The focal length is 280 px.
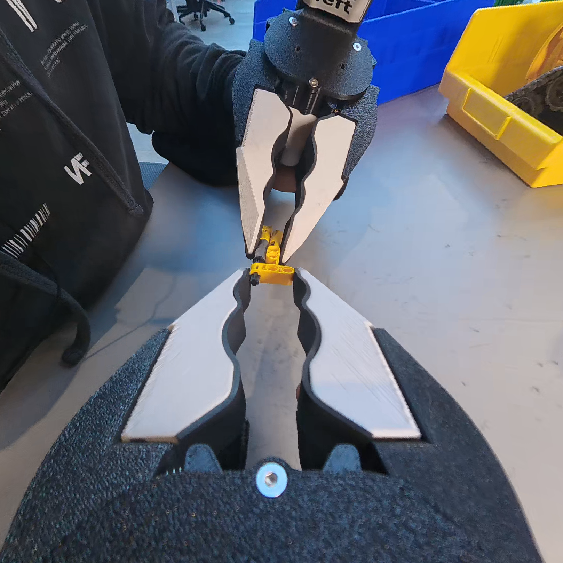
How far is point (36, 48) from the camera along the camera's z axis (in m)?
0.195

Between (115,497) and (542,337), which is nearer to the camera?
(115,497)

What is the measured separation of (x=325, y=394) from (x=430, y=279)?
201mm

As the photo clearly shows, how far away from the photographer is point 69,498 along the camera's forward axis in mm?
49

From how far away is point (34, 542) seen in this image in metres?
0.043

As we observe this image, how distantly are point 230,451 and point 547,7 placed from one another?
57.0 centimetres

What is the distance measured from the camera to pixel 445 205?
0.964ft

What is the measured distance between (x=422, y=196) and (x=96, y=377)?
33.8 cm

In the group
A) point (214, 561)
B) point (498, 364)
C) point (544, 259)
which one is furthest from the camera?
point (544, 259)

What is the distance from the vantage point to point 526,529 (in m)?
0.047

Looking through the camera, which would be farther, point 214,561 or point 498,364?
point 498,364

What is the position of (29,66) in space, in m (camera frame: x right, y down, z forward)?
(-0.165, -0.139, 0.189)

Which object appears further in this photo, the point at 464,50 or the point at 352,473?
the point at 464,50

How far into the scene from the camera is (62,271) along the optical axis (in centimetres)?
19.6

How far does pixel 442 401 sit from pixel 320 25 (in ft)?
0.751

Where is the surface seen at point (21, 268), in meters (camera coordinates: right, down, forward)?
(-0.150, -0.006, 0.158)

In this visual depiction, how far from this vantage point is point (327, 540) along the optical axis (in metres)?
0.042

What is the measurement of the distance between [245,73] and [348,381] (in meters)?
0.191

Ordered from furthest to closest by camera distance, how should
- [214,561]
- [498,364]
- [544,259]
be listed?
1. [544,259]
2. [498,364]
3. [214,561]

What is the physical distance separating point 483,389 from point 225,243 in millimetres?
229

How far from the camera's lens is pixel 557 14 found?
36.1cm

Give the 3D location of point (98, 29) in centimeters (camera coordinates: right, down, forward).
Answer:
(-17.2, -23.4, 27.5)

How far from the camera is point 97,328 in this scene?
0.701 feet
